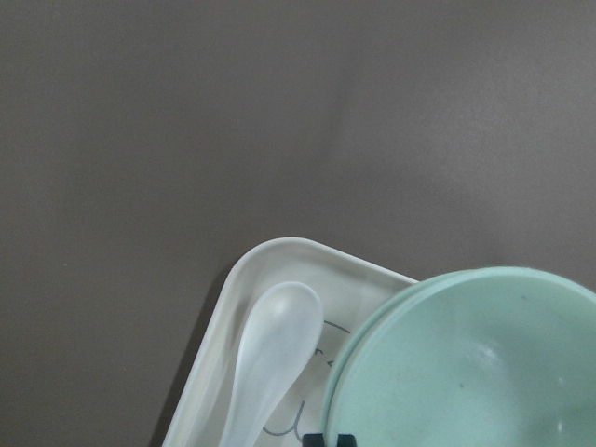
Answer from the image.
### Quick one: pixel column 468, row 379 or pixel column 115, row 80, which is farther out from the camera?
Pixel column 115, row 80.

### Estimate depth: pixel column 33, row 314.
0.215 metres.

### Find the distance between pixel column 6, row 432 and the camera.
0.210 metres.

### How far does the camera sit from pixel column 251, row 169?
0.229 metres.

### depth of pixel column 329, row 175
0.233 metres.

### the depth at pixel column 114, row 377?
0.217 metres.

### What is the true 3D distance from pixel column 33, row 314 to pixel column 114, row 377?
0.051 metres.

